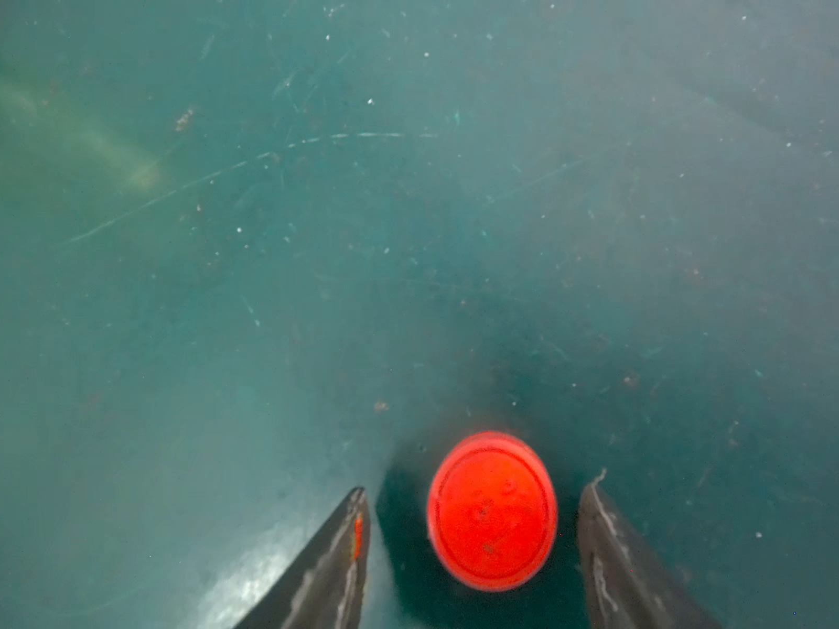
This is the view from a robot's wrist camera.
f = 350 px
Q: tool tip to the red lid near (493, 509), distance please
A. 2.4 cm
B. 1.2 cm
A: B
